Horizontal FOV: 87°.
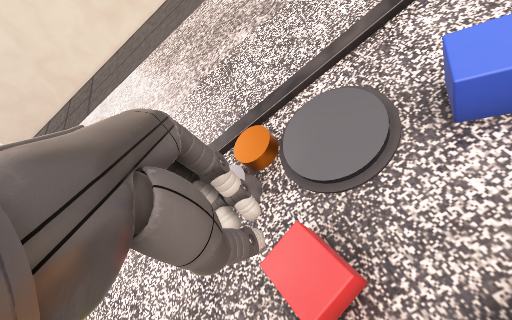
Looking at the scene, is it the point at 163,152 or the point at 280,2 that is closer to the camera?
the point at 163,152

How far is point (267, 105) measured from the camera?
35.8 centimetres

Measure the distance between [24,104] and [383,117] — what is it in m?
5.851

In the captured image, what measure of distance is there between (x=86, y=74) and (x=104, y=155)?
5.413m

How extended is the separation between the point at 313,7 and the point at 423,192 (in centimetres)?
33.5

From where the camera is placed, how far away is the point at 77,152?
6.2 cm

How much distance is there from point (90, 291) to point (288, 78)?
361 millimetres

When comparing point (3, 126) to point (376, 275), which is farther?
point (3, 126)

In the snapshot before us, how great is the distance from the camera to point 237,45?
0.498 m

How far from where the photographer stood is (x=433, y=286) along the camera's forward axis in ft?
0.626

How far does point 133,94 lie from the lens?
0.674 m

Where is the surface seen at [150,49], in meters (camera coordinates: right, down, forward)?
(-1.374, -1.439, 3.523)

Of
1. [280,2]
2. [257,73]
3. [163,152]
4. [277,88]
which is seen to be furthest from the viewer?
[280,2]

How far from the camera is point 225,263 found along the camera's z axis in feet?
0.327

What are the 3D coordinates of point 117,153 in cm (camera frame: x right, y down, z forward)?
(-3.6, -0.2, 7.1)

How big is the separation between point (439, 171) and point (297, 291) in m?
0.150

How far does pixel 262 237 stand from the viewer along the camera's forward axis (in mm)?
144

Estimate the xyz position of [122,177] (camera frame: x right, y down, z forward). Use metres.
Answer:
(-0.033, 0.004, 0.067)

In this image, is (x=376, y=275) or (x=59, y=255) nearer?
(x=59, y=255)

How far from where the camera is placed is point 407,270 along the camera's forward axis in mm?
203

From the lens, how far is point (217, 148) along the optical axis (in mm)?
375

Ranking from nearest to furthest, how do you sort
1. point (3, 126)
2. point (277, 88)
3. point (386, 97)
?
point (386, 97) < point (277, 88) < point (3, 126)

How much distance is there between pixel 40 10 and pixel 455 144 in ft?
16.934
